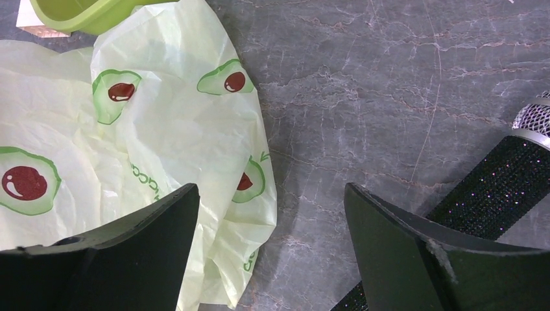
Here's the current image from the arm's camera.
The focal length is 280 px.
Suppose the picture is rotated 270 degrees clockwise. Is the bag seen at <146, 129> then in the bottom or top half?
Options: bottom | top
bottom
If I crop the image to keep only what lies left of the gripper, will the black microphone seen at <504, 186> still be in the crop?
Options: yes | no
no
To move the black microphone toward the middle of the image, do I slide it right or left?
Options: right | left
left
